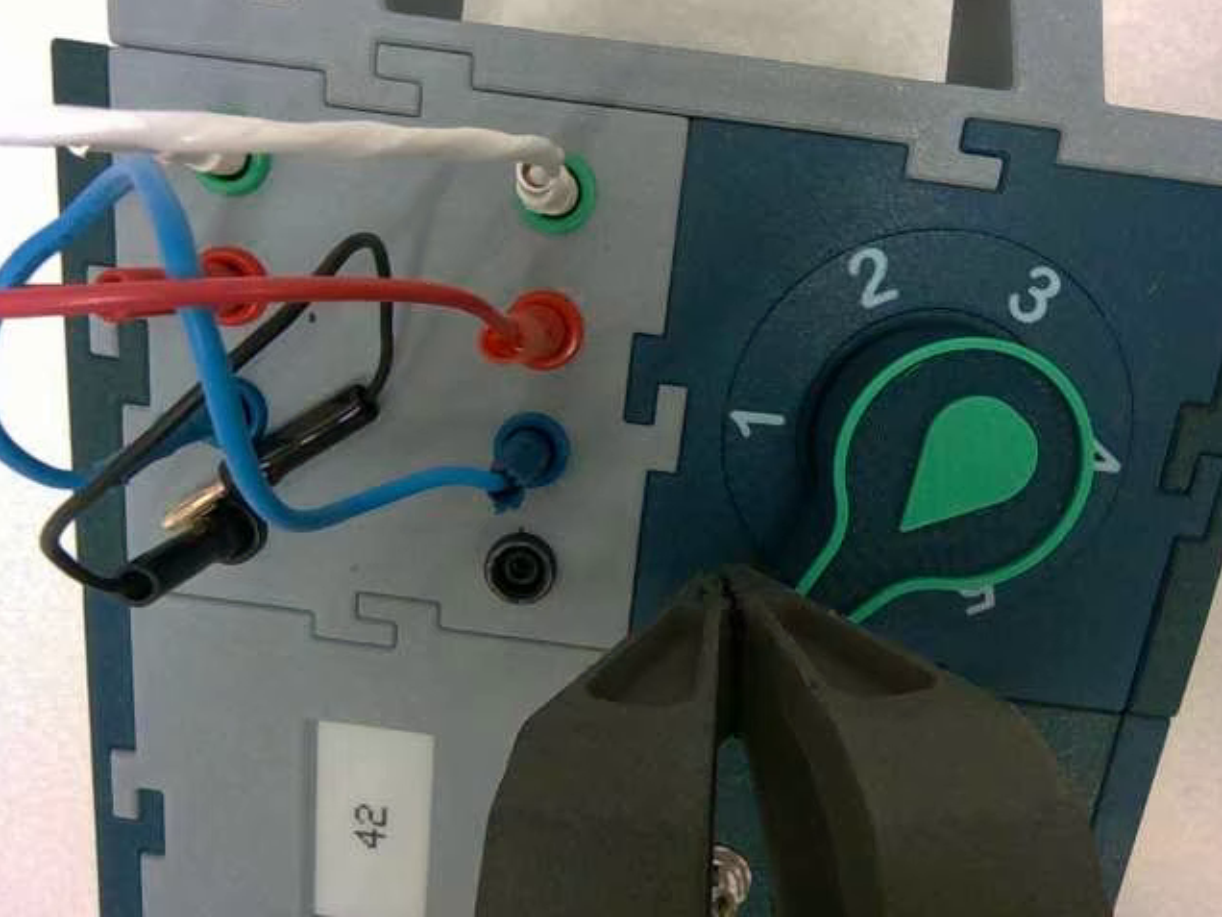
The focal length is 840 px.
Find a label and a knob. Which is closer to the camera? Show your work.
Label: at (371, 823), depth ≈ 17.6 cm
Knob: at (953, 468), depth ≈ 13.1 cm
Comparison: 13.1 < 17.6
Closer: knob
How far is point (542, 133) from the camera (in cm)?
14.0
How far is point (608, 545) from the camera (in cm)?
15.8
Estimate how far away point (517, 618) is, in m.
0.16
